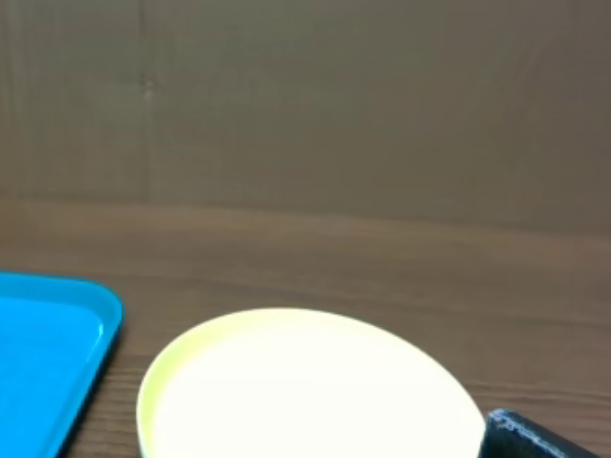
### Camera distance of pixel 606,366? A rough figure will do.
The camera is 43 cm from pixel 606,366.

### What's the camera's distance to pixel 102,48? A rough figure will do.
Roughly 57 cm from the viewpoint.

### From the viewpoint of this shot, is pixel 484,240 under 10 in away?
no

